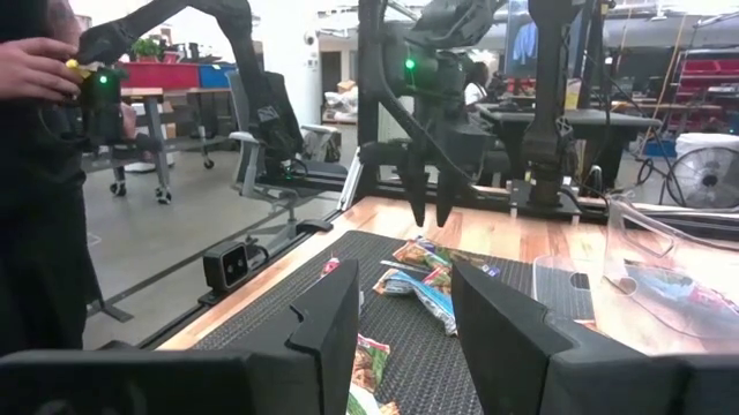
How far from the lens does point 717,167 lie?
127.32 inches

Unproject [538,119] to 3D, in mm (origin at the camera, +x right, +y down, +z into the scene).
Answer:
(288, -159, 647)

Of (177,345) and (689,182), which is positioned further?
(689,182)

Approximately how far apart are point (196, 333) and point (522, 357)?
381mm

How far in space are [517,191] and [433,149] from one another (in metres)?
0.413

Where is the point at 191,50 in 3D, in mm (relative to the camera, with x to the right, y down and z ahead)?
(-1776, -1576, 3646)

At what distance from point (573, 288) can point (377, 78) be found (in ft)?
1.139

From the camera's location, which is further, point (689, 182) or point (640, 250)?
point (689, 182)

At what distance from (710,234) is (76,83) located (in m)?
1.036

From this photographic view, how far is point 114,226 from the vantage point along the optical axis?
2.802 m

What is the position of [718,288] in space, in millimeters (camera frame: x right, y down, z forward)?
(442, 100, 473)

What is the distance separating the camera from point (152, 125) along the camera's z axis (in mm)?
3427

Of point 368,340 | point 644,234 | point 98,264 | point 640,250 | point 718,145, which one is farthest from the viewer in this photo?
point 718,145

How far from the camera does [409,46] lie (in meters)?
0.399

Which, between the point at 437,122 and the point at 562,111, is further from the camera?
the point at 562,111

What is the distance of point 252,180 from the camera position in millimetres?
985

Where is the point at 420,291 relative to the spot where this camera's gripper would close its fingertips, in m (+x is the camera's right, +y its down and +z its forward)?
(0.042, 0.069, 0.299)

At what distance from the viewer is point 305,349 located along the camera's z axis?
0.058 metres

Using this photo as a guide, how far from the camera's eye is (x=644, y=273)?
483mm

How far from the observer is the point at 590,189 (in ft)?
2.520

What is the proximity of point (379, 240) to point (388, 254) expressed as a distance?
1.99 inches

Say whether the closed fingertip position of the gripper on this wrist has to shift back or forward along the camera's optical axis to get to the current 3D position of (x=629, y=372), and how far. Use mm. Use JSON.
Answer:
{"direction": "back", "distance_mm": 66}

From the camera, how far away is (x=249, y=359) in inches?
1.37

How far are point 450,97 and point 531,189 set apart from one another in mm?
385

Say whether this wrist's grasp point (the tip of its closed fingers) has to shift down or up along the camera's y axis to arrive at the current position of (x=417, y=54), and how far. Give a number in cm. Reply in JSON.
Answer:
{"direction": "up", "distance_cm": 18.6}

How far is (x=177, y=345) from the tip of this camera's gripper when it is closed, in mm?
335

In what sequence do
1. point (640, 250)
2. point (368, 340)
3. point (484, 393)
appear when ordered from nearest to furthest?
1. point (484, 393)
2. point (368, 340)
3. point (640, 250)
